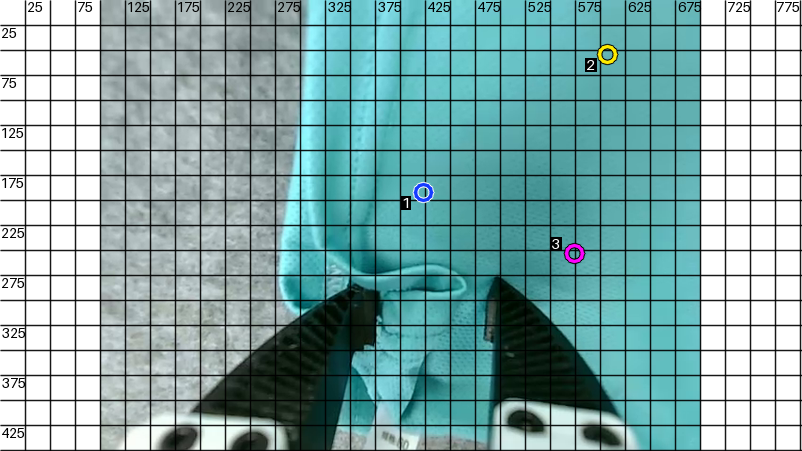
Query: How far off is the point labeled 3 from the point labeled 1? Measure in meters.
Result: 0.044 metres
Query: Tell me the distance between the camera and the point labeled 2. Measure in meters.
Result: 0.089 metres
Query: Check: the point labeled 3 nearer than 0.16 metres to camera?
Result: yes
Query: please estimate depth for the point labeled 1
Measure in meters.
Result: 0.105 metres
